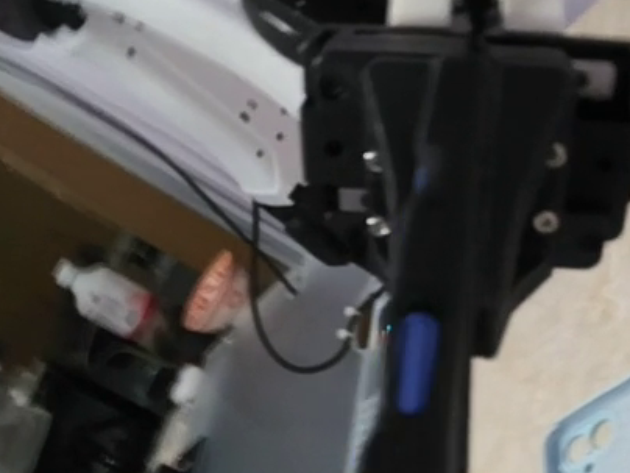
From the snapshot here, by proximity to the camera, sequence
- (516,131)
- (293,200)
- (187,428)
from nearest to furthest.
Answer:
(516,131)
(293,200)
(187,428)

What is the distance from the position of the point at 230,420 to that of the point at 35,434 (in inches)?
89.54

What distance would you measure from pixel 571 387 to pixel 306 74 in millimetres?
272

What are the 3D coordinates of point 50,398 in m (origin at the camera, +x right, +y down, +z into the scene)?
(-1.136, 0.694, 3.315)

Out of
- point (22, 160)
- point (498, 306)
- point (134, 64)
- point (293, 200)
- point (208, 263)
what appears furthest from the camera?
point (208, 263)

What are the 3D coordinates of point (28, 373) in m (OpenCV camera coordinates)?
(-1.201, 0.574, 3.234)

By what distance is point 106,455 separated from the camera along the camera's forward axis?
3423 millimetres

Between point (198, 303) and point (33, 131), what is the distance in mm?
877

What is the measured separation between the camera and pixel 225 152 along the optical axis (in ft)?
1.754

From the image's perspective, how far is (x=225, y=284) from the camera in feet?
3.313

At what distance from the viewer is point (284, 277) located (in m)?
0.954

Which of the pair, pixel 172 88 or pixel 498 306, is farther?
pixel 172 88

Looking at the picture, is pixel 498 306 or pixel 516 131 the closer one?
pixel 498 306

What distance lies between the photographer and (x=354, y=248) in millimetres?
576

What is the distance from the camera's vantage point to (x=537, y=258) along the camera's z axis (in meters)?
0.204

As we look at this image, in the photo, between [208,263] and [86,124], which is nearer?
[86,124]

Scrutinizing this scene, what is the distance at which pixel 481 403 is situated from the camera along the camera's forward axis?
0.485m

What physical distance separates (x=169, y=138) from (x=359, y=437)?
42.5 centimetres

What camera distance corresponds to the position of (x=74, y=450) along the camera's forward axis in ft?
10.444

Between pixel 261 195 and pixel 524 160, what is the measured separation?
38.8 cm

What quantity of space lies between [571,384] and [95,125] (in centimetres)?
61.3

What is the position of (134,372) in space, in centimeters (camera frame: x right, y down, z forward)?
(-83.4, 62.6, 363.0)

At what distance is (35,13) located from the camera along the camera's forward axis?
416 mm
